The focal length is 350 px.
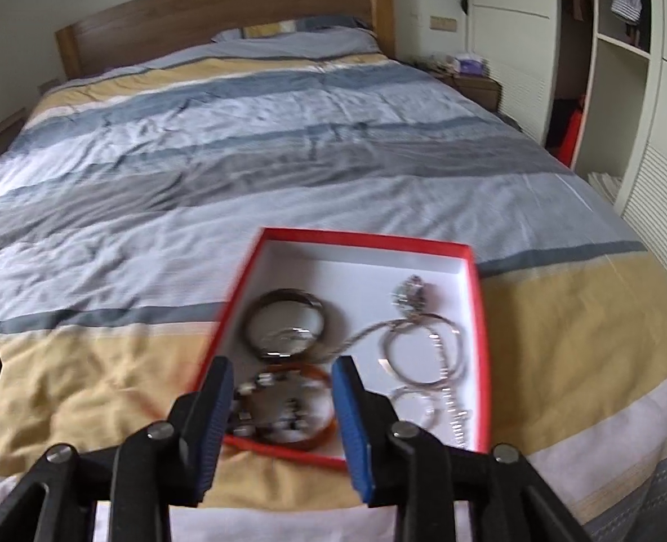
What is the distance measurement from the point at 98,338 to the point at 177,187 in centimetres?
29.3

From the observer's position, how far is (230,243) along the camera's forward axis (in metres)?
0.38

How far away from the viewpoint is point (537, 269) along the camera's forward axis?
1.088ft

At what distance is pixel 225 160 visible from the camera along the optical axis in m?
0.55

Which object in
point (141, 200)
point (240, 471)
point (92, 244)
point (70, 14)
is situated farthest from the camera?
point (70, 14)

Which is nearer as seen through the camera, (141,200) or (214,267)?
(214,267)

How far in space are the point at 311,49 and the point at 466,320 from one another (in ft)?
4.77

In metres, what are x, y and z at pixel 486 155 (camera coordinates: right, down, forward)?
(0.277, -0.202, 0.549)

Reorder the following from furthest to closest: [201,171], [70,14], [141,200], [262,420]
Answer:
[70,14] → [201,171] → [141,200] → [262,420]

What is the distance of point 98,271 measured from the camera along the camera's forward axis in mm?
352

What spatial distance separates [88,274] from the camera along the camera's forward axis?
1.142ft

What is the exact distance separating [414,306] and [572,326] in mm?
168

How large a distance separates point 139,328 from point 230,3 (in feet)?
5.83

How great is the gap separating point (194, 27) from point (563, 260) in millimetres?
1867

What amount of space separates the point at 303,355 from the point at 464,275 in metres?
0.17

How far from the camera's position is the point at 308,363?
0.27m

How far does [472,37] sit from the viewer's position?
1593 millimetres

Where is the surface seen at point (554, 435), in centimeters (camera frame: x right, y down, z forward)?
(17.9, 12.5, 20.9)

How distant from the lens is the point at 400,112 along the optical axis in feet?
2.39

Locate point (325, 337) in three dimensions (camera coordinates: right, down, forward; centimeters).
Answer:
(-0.6, 5.6, 29.2)

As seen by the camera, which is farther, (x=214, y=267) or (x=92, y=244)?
(x=92, y=244)

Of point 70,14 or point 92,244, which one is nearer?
point 92,244

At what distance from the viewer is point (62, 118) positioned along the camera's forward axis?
988mm
